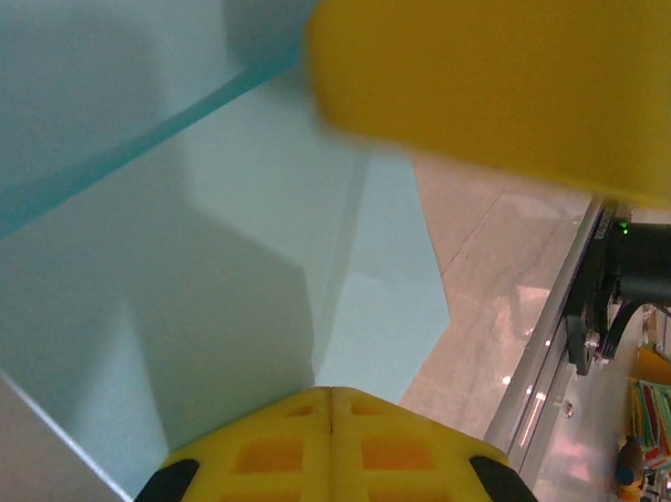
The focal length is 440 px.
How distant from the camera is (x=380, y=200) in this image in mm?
99

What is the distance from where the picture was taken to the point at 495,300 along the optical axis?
0.181m

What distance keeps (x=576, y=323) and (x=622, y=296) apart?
7.5cm

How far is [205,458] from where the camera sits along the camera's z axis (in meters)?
0.063

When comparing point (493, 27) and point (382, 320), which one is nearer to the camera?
point (493, 27)

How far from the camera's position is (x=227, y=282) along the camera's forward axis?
7.3 centimetres

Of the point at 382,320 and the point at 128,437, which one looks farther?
the point at 382,320

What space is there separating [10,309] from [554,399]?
0.305 meters

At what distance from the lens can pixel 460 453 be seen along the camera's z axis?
0.065 m

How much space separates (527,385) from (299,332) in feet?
0.625

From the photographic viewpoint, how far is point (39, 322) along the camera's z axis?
54mm

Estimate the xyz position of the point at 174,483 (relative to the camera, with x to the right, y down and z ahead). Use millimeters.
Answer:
(-22, 31, 58)

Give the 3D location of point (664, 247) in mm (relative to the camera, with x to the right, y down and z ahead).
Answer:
(234, -3, 310)

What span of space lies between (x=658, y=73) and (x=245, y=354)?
69mm

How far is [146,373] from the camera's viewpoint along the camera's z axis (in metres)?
0.065

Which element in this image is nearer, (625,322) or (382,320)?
(382,320)

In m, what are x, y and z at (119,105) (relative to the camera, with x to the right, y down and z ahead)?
(-0.029, -0.019, 0.057)

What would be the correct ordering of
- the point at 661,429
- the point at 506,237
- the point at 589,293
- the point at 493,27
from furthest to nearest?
the point at 661,429, the point at 589,293, the point at 506,237, the point at 493,27

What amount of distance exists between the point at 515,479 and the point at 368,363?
0.048 m

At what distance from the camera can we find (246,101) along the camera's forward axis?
2.70 inches

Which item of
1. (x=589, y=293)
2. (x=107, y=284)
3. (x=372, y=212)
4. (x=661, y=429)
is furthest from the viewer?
(x=661, y=429)

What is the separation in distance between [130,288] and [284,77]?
42 mm

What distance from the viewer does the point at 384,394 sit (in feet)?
0.366
